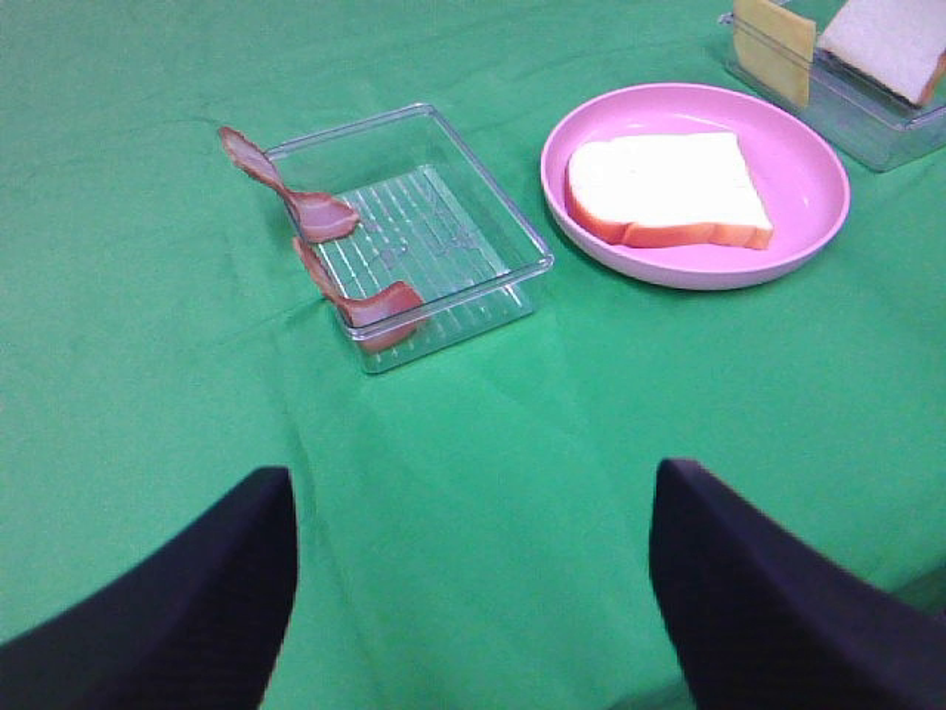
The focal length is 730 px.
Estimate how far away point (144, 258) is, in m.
0.515
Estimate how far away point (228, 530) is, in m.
0.094
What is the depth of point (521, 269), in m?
0.431
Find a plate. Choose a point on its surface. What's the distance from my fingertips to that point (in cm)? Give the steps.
Where the fingertips would meet: pixel (469, 514), depth: about 12.1 cm
Plate: pixel (800, 176), depth: about 53.7 cm
Ahead = object depth - fingertip depth = 53.7 - 12.1 = 41.6 cm
Right of the fingertips: about 24.1 cm
Down from the fingertips: about -13.8 cm
Distance = sqrt(ahead^2 + right^2 + down^2) = sqrt(41.6^2 + 24.1^2 + (-13.8)^2) = 50.0 cm
